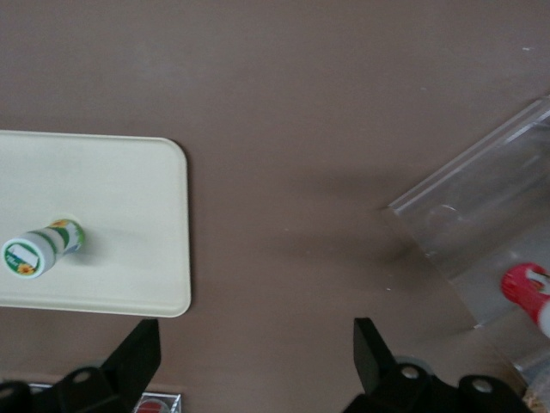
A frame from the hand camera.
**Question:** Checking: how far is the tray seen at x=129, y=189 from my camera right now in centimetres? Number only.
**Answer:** 45.6

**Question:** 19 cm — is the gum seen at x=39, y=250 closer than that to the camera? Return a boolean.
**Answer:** false

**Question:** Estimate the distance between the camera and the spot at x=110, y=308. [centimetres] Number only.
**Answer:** 50.8

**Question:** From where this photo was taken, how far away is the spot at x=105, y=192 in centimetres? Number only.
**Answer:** 45.9

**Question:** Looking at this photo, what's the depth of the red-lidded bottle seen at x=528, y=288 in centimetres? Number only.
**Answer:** 39.4

